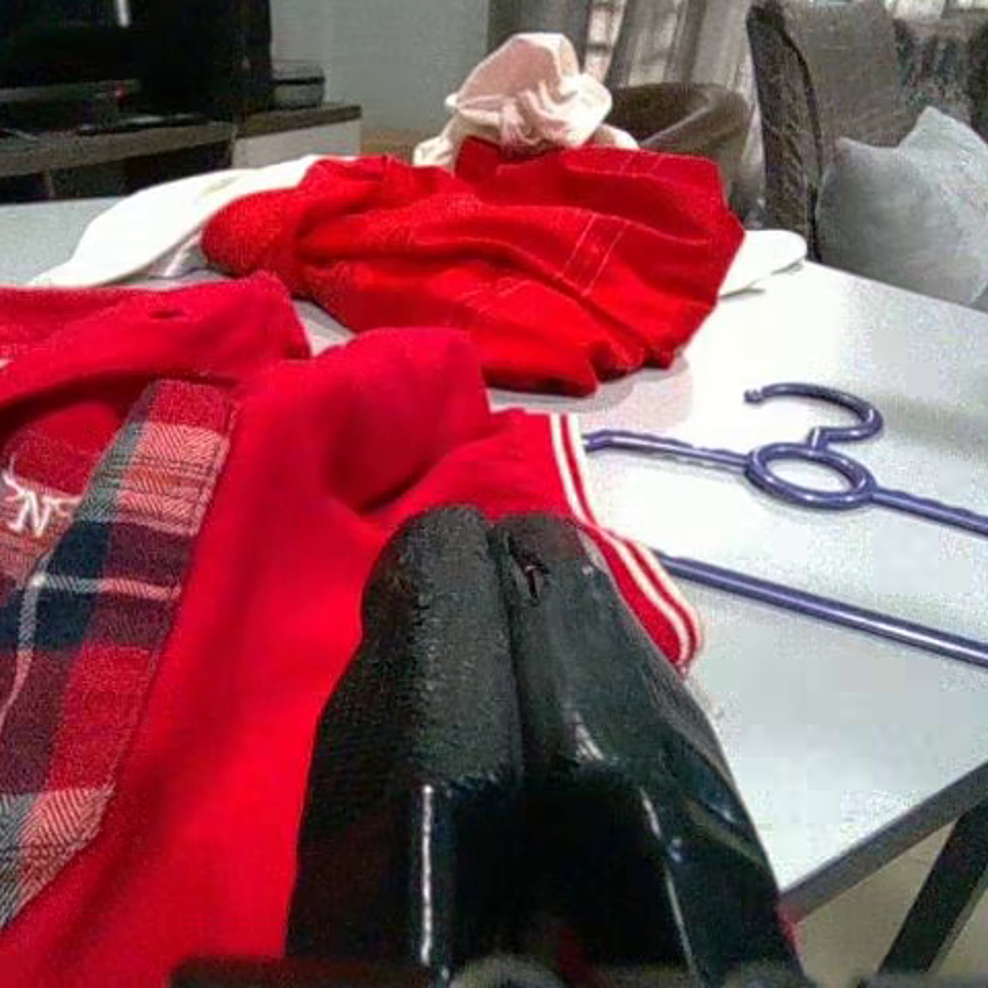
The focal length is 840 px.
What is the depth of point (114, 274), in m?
0.49
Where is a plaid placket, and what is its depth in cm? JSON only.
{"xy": [62, 606], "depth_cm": 14.7}
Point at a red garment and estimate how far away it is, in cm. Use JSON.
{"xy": [579, 262], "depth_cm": 40.0}
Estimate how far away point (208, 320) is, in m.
0.23
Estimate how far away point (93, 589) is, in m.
0.15
